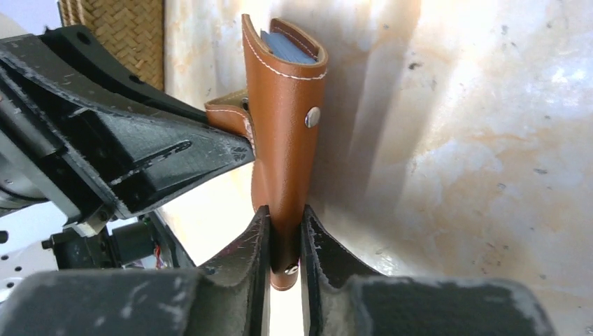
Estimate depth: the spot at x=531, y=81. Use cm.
7.4cm

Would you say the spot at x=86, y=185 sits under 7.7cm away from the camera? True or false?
false

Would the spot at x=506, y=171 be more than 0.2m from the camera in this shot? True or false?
false

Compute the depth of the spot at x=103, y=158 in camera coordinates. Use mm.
155mm

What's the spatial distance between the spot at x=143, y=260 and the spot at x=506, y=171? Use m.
0.551m

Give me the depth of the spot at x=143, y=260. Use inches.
20.0in

